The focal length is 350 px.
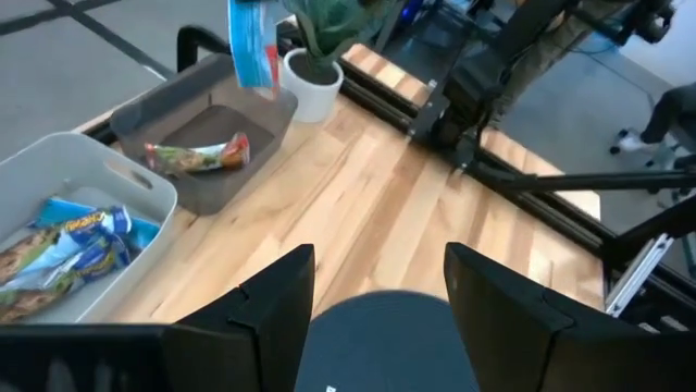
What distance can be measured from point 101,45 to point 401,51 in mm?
1634

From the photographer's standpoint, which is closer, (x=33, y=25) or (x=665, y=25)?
(x=665, y=25)

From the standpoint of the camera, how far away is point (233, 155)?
466 mm

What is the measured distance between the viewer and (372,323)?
1.365 ft

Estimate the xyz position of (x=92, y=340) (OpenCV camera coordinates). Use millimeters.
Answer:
(-25, 14, 34)

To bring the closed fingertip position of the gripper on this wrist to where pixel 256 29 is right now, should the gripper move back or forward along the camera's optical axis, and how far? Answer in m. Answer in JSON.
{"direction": "forward", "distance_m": 0.183}

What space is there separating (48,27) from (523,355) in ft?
7.454

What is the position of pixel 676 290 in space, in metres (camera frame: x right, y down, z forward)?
(0.574, 0.159, 0.613)

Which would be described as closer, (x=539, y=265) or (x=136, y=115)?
(x=136, y=115)

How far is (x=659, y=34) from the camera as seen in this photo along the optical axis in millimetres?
1323

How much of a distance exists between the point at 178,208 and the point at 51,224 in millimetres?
119

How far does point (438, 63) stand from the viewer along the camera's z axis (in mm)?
2296

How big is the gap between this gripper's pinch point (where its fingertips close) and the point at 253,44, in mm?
256

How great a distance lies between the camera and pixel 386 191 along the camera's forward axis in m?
0.551

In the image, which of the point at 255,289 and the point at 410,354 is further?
the point at 410,354

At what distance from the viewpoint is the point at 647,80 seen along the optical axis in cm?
353.8

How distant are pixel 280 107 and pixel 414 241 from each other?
0.272 meters

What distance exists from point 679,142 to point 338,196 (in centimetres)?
314.4

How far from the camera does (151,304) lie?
1.153ft

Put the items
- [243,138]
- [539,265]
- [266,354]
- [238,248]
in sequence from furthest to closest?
[539,265], [243,138], [238,248], [266,354]

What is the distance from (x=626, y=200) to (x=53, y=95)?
3185 millimetres

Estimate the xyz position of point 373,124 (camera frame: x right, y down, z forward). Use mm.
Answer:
(42, -135, 636)

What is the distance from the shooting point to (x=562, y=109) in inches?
111.61

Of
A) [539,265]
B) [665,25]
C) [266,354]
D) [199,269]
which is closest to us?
[266,354]

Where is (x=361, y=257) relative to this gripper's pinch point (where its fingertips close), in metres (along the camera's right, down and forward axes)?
(0.005, 0.057, 0.357)

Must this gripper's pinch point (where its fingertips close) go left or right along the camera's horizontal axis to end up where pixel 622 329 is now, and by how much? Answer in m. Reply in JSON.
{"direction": "right", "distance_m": 0.036}

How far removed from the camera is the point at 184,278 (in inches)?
14.82
